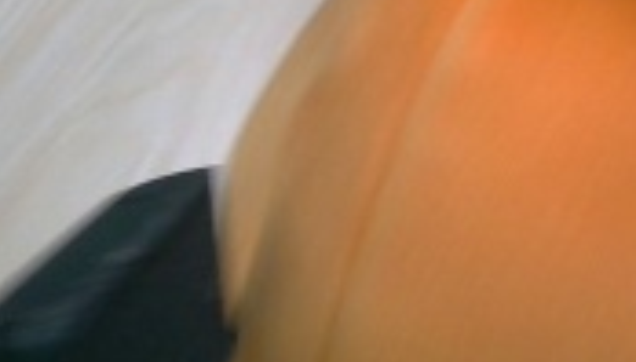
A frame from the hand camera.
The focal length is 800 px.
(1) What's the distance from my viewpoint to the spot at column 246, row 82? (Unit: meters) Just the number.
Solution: 0.242
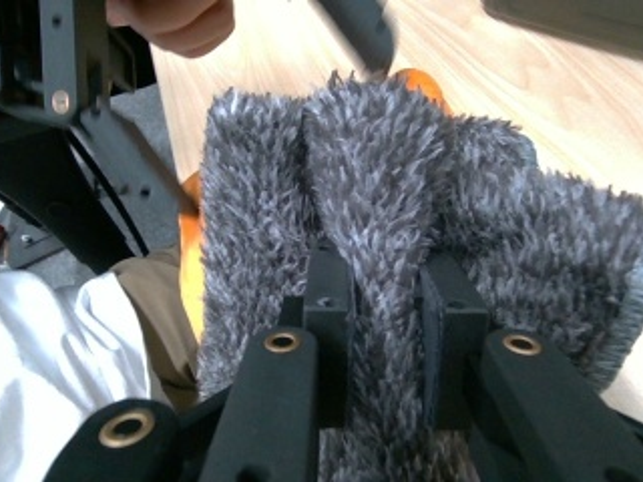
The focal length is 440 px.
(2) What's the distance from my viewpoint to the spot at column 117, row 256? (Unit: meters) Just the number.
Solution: 0.547
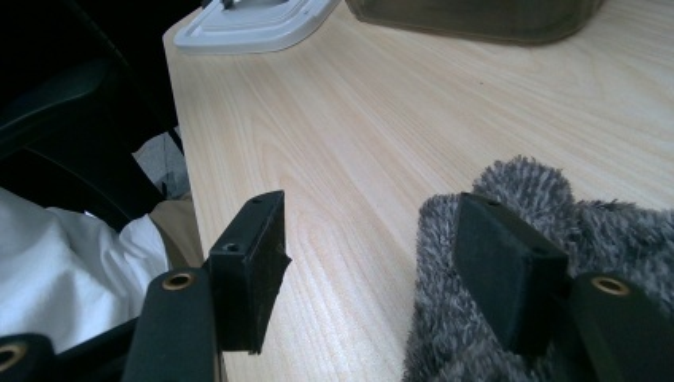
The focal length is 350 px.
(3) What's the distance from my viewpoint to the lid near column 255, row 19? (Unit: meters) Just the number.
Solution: 0.375
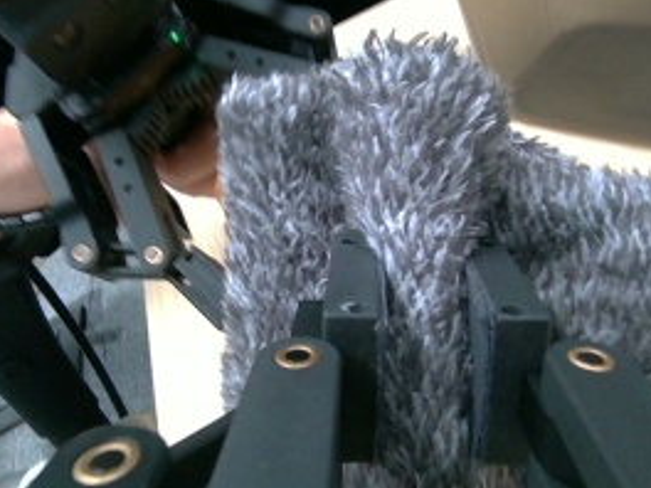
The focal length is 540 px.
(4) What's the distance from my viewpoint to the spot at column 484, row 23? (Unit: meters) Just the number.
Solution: 0.315
